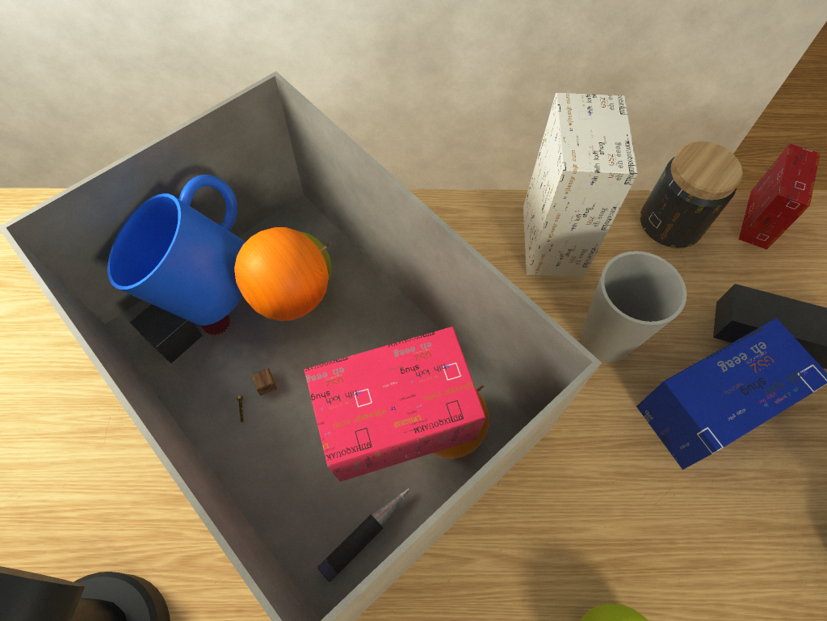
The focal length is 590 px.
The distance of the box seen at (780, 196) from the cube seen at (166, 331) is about 61.4 cm.
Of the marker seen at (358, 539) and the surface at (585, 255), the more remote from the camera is the surface at (585, 255).
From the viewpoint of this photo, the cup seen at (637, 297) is 56.5 cm away.
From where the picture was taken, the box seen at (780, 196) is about 59.0 cm away.
